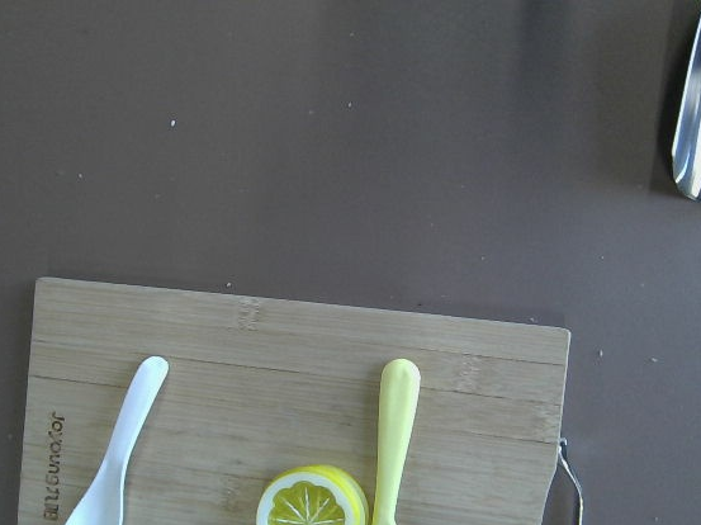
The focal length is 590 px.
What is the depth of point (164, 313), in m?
0.36
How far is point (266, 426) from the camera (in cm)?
35.2
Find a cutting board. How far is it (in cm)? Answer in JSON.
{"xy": [270, 392], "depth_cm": 35.1}
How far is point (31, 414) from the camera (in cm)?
37.5
